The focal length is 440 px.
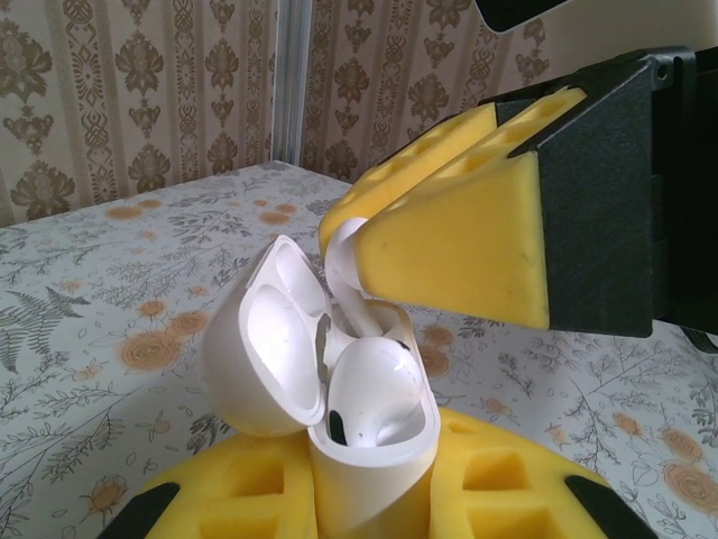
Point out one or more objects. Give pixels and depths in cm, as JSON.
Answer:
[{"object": "rounded white seated bud", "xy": [376, 376], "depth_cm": 6.6}]

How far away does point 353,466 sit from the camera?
0.199 ft

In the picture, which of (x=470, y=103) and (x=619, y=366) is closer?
(x=619, y=366)

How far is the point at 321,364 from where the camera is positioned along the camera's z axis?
0.258 ft

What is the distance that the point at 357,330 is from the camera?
0.321 ft

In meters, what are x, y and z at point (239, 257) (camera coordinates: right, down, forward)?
(-0.135, -0.014, 0.478)

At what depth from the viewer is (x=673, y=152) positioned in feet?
0.34

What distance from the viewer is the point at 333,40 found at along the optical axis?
73.2 centimetres

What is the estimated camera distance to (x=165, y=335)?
0.35 meters

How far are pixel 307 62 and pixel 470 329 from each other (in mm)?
580

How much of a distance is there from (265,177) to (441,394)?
505 millimetres

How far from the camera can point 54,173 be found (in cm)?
49.9

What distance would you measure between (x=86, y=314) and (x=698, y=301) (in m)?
0.40

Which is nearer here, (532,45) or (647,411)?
(647,411)

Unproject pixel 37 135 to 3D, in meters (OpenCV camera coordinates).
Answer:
(-0.354, -0.147, 0.470)

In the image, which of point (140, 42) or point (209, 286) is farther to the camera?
point (140, 42)

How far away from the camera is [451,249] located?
85 millimetres

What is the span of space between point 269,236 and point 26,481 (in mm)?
344
